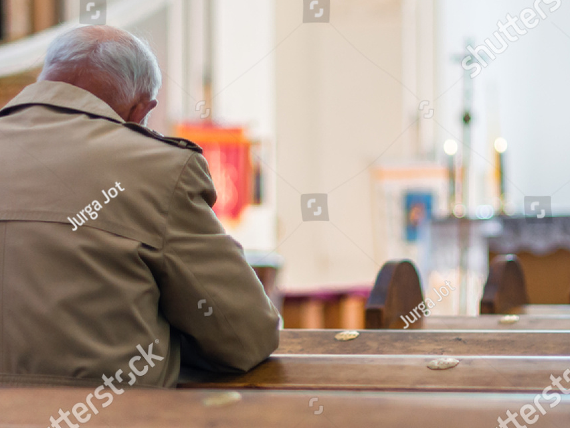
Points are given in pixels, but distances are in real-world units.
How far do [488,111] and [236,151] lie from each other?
12.6 ft

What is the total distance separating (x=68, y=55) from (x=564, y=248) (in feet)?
20.5

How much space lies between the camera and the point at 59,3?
54.9ft

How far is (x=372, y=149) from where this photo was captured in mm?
16262

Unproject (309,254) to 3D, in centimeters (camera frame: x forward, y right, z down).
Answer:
(1571, 21, 35)

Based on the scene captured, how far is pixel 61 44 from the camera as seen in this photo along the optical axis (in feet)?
9.65

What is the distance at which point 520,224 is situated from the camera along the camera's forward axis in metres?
8.68

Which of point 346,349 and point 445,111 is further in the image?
point 445,111

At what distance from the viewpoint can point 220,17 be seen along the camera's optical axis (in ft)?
48.7

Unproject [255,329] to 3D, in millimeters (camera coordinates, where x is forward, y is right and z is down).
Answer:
(2501, -40, 160)

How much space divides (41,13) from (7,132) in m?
14.3

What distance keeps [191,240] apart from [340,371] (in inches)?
13.8

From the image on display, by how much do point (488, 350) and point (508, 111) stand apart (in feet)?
46.1

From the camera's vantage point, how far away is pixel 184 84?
14.8m

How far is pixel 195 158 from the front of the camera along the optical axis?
259 centimetres

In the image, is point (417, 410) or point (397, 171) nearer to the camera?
point (417, 410)

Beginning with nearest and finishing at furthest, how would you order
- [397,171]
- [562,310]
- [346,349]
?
[346,349] → [562,310] → [397,171]

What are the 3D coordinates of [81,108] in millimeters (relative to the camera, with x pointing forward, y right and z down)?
(2735, -308, -160)

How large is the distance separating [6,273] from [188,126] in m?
9.97

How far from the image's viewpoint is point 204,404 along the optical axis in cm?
176

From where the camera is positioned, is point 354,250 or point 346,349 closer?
point 346,349

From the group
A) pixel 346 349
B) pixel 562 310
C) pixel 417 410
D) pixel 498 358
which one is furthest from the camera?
pixel 562 310

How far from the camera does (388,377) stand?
213 cm
